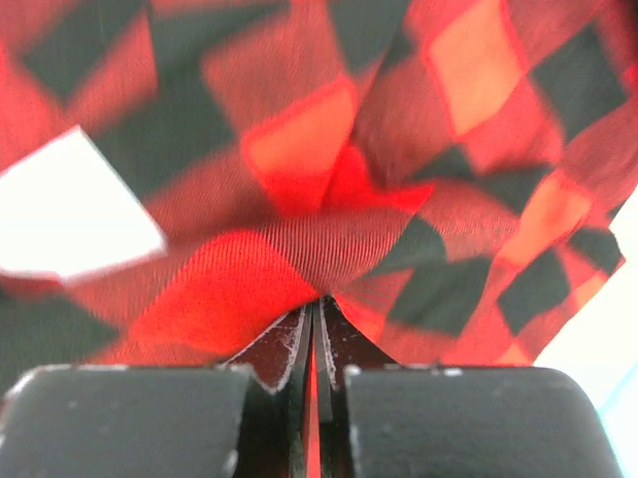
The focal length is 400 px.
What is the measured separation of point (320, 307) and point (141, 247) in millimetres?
76

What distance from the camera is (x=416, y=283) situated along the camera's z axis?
0.564 feet

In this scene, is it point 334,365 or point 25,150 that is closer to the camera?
point 334,365

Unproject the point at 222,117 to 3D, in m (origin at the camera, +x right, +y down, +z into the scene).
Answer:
(-0.034, -0.042, 0.140)

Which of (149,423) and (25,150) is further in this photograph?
(25,150)

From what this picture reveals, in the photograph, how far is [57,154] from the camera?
0.436 feet

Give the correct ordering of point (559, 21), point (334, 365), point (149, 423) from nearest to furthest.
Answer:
1. point (149, 423)
2. point (334, 365)
3. point (559, 21)

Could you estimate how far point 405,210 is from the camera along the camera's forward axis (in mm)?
155

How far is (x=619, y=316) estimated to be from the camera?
0.241 m

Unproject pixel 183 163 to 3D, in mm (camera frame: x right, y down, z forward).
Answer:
(-48, -27, 142)

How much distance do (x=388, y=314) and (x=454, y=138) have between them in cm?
7.7

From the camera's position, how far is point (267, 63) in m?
0.138

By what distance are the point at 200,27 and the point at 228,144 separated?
3.8 centimetres

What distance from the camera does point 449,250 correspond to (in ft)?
0.525

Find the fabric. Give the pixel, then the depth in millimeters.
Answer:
(331, 246), 142 millimeters

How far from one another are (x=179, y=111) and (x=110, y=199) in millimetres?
40

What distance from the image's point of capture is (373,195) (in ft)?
0.523

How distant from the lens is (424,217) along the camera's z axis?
15.5cm
